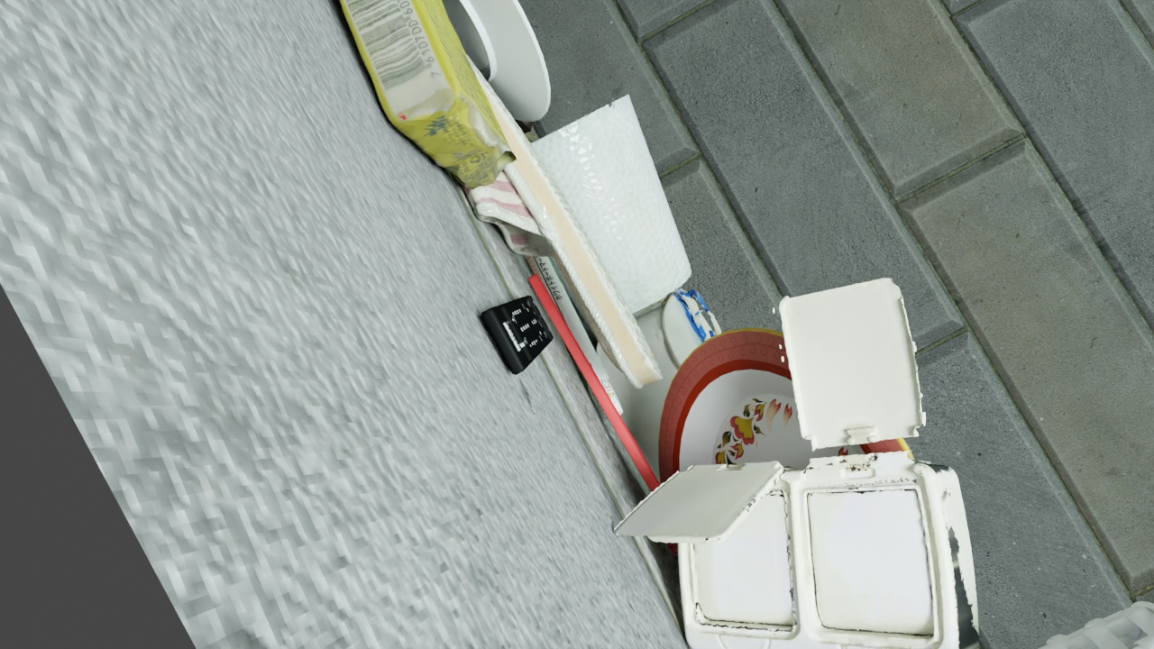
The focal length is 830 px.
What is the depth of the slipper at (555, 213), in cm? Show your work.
Opposite edges: (470, 67), (650, 382)
Actual span across the line of sight: about 23.4 cm
Apparent span = sqrt((650 - 470)^2 + (382 - 67)^2) = 363 px
Distance = focal length * actual span / apparent span = 830 * 23.4 / 363 = 53.5 cm
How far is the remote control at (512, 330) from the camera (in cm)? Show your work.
Opposite edges: (492, 307), (525, 368)
Actual span across the line of sight: about 3.5 cm
Apparent span = sqrt((525 - 492)^2 + (368 - 307)^2) = 69 px
Distance = focal length * actual span / apparent span = 830 * 3.5 / 69 = 42.1 cm
